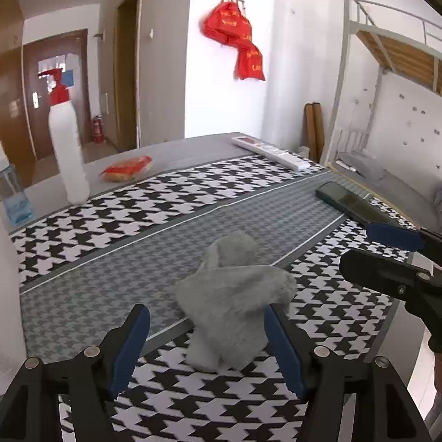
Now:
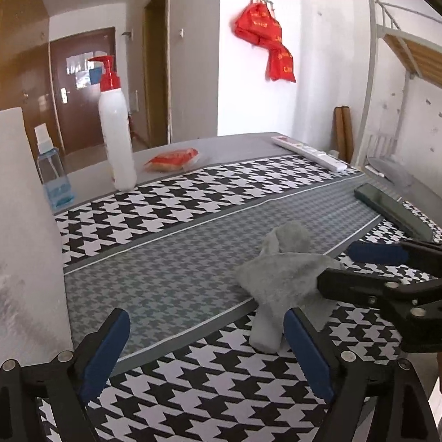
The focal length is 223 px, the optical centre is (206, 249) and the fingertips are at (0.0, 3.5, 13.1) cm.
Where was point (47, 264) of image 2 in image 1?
[0, 287]
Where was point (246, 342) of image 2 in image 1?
[183, 361]
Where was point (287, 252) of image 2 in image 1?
[227, 266]
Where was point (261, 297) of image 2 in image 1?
[196, 316]
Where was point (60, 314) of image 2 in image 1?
[15, 335]
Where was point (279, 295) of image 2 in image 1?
[215, 313]
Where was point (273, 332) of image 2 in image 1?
[209, 352]
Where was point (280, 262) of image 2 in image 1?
[218, 277]
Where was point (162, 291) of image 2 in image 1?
[104, 310]
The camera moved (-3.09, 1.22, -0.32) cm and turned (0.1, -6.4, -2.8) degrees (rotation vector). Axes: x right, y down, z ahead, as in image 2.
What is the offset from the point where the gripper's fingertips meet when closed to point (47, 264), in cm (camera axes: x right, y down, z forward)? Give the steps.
In image 1: (0, 287)
Lens distortion: too large to triangulate
Estimated depth ≈ 14.5 cm
Right of the camera ≈ -12.7 cm
Down from the camera ≈ 1.2 cm
Offset = (right, down, depth) − fingertips = (-12.7, 1.2, 14.5) − (0.0, 3.5, 13.1) = (-12.7, -2.3, 1.4) cm
Between the fingers? no
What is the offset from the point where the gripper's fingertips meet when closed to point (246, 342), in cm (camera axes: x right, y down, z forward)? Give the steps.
In image 1: (183, 361)
Lens distortion: too large to triangulate
Estimated depth ≈ 14.4 cm
Right of the camera ≈ 2.8 cm
Down from the camera ≈ 6.5 cm
Offset = (right, down, depth) − fingertips = (2.8, 6.5, 14.4) − (0.0, 3.5, 13.1) = (2.8, 3.0, 1.3) cm
Between the fingers? no
